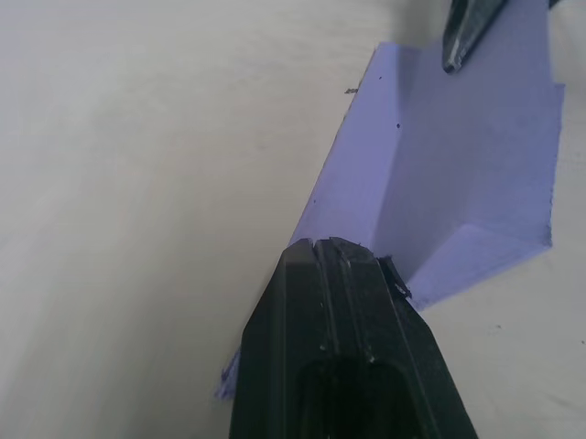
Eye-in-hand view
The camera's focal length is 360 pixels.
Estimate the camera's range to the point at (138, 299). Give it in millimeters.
Estimated at 95 mm.

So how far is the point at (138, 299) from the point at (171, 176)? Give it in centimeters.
Straight line: 4.0 cm.

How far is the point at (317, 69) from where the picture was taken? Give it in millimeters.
Maybe 148 mm.

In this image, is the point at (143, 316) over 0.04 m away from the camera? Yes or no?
Yes

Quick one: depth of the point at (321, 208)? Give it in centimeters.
It's roughly 10.8 cm from the lens.

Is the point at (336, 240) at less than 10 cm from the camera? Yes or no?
Yes

